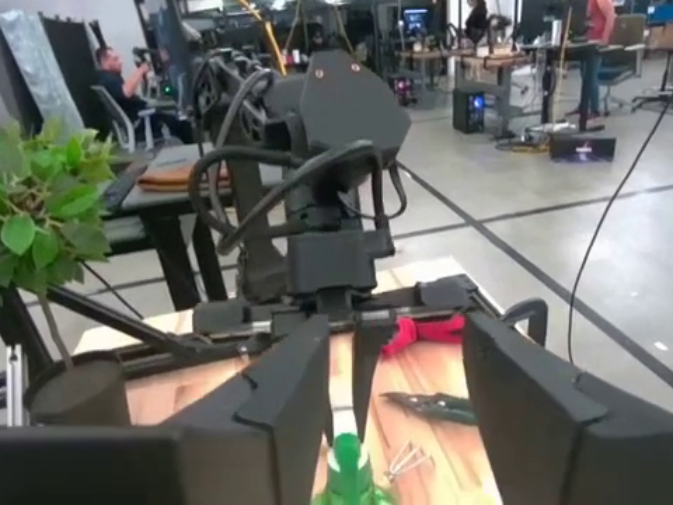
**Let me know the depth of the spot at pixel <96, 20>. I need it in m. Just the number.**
5.039

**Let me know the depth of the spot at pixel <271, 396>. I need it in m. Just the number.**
0.065

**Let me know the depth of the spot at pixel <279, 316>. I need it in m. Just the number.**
0.299

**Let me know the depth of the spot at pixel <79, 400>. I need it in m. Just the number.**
0.579

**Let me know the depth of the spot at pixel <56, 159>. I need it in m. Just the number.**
0.460

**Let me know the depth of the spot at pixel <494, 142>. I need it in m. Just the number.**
5.061

